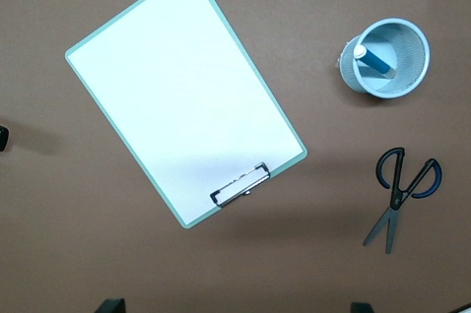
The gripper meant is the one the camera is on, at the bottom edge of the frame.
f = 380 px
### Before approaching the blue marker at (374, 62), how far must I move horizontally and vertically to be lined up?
Along its own axes, the gripper should go toward the blue marker at (374, 62) by 14.6 centimeters to the right and 15.9 centimeters up.

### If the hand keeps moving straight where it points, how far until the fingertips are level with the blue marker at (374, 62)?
Along where the gripper points, the separation between its tips and the blue marker at (374, 62) is 32.0 centimeters.

